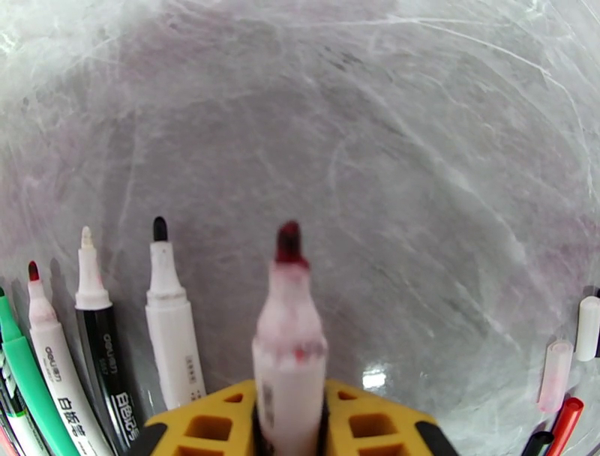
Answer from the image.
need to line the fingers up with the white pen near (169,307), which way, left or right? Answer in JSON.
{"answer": "left"}

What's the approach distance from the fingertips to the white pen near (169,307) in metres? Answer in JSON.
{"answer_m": 0.01}

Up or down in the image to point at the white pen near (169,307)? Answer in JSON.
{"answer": "up"}

